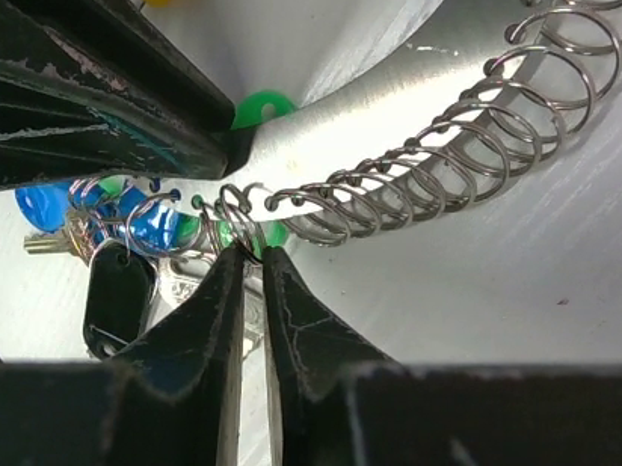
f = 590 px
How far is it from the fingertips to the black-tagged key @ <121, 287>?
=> Approximately 0.061 m.
